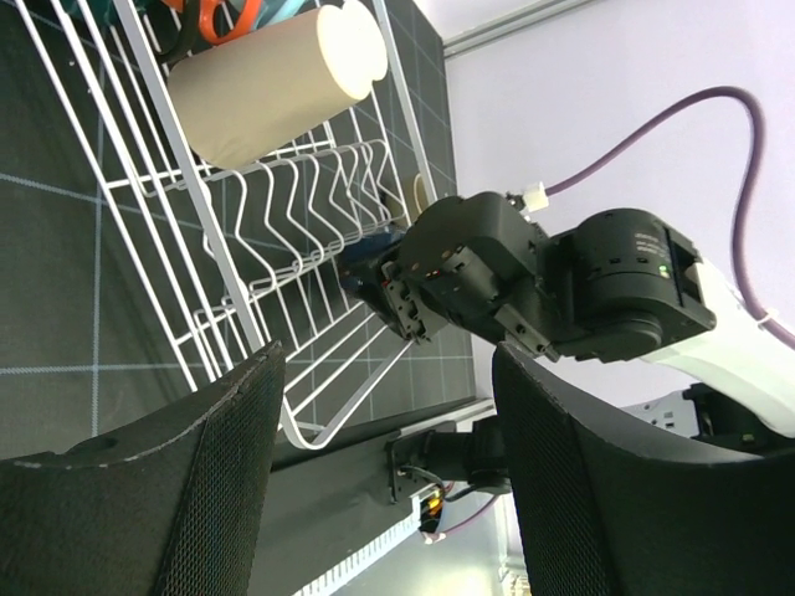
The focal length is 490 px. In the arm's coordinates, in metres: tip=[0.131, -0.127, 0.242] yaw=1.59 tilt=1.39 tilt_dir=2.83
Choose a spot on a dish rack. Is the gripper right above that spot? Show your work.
Dish rack: pixel (280, 292)
Spot straight below the gripper: (5, 402)
Offset right in the image ~ 0.195 m
Offset up in the image ~ 0.121 m
Image right, in the arm's axes = (cos(yaw), sin(yaw)) = (cos(1.59), sin(1.59)) = (-0.019, 1.000)
Image up, in the arm's axes = (-sin(yaw), cos(yaw)) = (-1.000, -0.019)
Move = offset right * image right + offset up * image up = 0.195 * (-0.019, 1.000) + 0.121 * (-1.000, -0.019) = (-0.125, 0.193) m
Target = tip + move = (0.131, -0.127) + (-0.125, 0.193) = (0.006, 0.066) m
Length of the move = sqrt((-0.125)**2 + 0.193**2) = 0.230 m
Lined up (within 0.02 m)? 0.230 >= 0.02, so no
